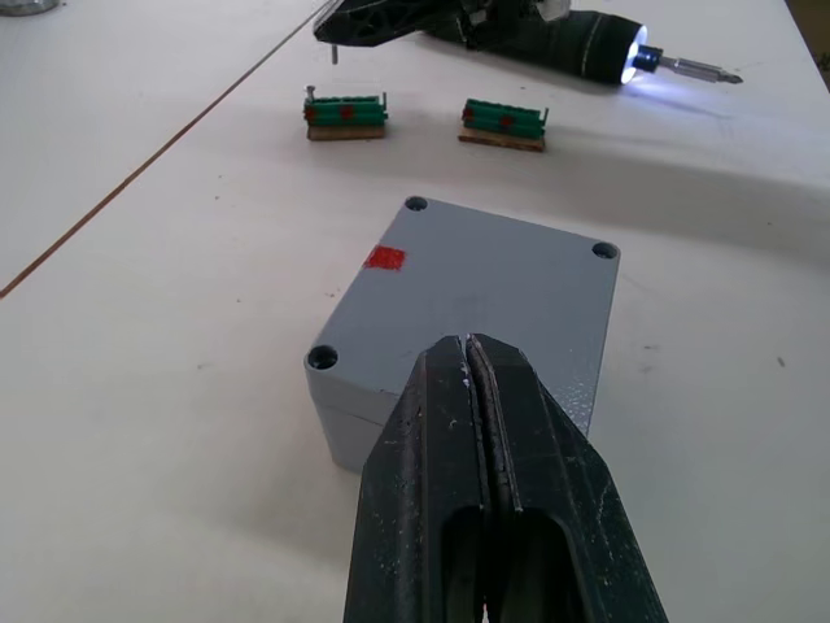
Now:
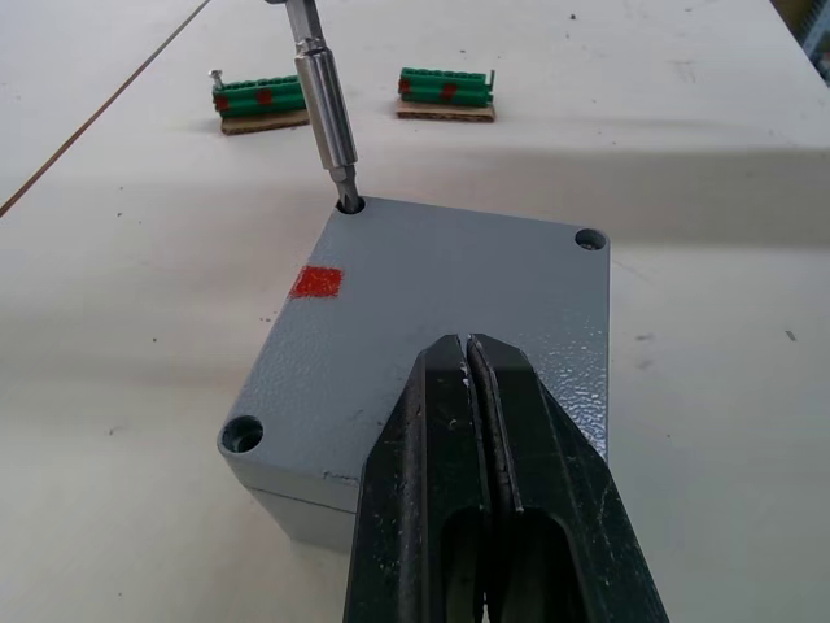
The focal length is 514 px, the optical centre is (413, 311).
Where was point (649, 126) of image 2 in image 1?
[682, 170]
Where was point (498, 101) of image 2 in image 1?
[549, 135]
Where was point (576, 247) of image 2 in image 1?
[592, 255]
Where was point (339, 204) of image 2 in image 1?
[407, 202]
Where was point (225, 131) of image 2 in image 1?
[310, 137]
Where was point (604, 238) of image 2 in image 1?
[617, 250]
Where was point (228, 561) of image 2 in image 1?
[285, 472]
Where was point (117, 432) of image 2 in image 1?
[206, 366]
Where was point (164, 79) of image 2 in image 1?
[261, 88]
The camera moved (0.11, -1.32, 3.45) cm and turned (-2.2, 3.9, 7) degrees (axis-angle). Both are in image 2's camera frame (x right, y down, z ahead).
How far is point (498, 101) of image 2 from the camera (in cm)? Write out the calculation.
In image 1: (549, 135)
Lens distortion: small
Without the rotation = (549, 135) rotated by (2.2, -3.9, -7) degrees = (490, 102)
Parallax in x = 490 - 498 = -8 px, too small to triangulate
Depth by eye ~ 27.2 cm
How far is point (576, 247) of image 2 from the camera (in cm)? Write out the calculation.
In image 1: (592, 255)
Lens distortion: small
Without the rotation = (592, 255) rotated by (2.2, -3.9, -7) degrees = (545, 217)
Parallax in x = 545 - 576 = -31 px
Pixels from centre = 545 - 413 = 132 px
Depth = (focal length * move right - pixels from centre * move ahead) / parallax = (514 * 0.11 - 132 * 3.45) / (-31) = (56.54 - 455.4) / (-31) = -398.86 / (-31) = 12.9 cm
